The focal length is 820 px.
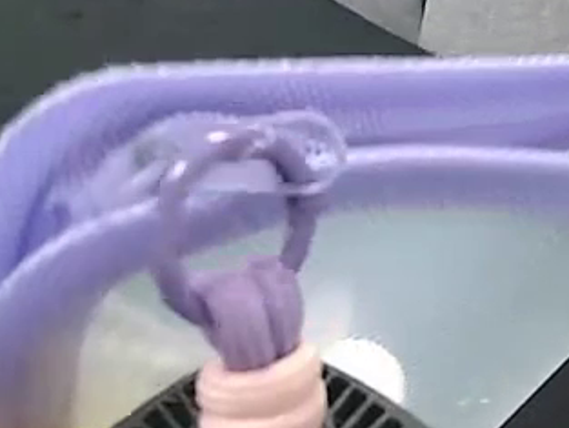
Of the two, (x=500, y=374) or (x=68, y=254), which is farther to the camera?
(x=500, y=374)

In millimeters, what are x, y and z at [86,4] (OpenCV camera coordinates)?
(-119, -126, 509)

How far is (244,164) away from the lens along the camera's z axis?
0.388 feet

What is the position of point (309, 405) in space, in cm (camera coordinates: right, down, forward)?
(0.3, 2.6, 11.2)

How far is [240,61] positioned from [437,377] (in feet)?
1.087

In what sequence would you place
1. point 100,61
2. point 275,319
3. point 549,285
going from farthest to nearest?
point 100,61, point 549,285, point 275,319

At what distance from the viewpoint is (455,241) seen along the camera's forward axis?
0.475 feet

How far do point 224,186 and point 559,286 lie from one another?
7.5cm

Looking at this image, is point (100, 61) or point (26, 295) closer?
point (26, 295)

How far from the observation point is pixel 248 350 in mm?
111

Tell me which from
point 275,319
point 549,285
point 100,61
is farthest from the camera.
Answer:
point 100,61

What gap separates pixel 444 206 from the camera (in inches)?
5.25

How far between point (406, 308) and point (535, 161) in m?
0.046

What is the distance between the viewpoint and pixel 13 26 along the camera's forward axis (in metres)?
0.486

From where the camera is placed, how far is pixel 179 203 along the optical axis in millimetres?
116

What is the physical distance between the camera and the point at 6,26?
48.6cm

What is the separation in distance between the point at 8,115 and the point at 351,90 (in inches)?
13.27

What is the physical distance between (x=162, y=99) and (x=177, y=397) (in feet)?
0.140

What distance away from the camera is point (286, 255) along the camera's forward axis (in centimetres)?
12.8

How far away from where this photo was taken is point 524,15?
0.533 m

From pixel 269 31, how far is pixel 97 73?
111 mm

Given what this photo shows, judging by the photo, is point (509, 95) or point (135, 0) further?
point (135, 0)

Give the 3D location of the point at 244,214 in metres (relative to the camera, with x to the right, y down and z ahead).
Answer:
(-0.006, 0.000, 0.121)
